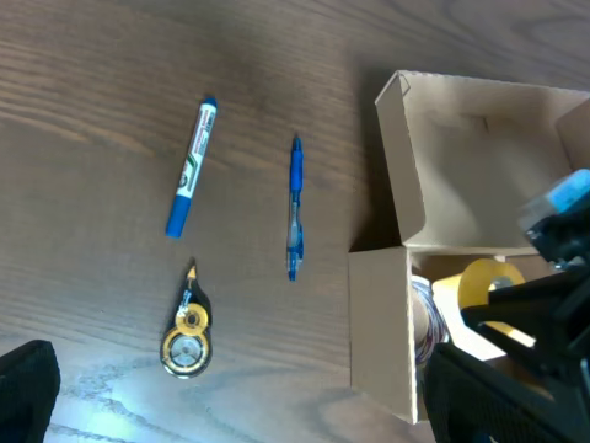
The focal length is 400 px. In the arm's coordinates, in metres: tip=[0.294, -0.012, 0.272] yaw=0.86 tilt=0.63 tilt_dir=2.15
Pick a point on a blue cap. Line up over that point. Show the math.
Blue cap: at (181, 203)
Going straight down, the gripper lands at: (175, 301)
Error right in the image: about 0.002 m
Error up in the image: about 0.090 m
Image right, in the arm's axes = (cos(yaw), sin(yaw)) = (cos(0.86), sin(0.86)) = (0.652, 0.758)
Image up, in the arm's axes = (-sin(yaw), cos(yaw)) = (-0.758, 0.652)
Move = error right * image right + error up * image up = 0.002 * (0.652, 0.758) + 0.090 * (-0.758, 0.652) = (-0.067, 0.060) m
New position = tip + move = (0.294, -0.012) + (-0.067, 0.060) = (0.227, 0.048) m
Length of the move = sqrt((-0.067)^2 + 0.060^2) = 0.090 m
Lined up already (within 0.02 m)? 0.090 >= 0.02, so no
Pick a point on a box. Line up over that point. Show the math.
Box: at (487, 139)
Going straight down, the gripper lands at: (175, 301)
Error right in the image: about 0.263 m
Error up in the image: about 0.145 m
Image right, in the arm's axes = (cos(yaw), sin(yaw)) = (cos(0.86), sin(0.86)) = (0.652, 0.758)
Image up, in the arm's axes = (-sin(yaw), cos(yaw)) = (-0.758, 0.652)
Move = error right * image right + error up * image up = 0.263 * (0.652, 0.758) + 0.145 * (-0.758, 0.652) = (0.062, 0.294) m
New position = tip + move = (0.294, -0.012) + (0.062, 0.294) = (0.356, 0.282) m
Length of the move = sqrt(0.062^2 + 0.294^2) = 0.300 m
Lined up already (within 0.02 m)? 0.300 >= 0.02, so no
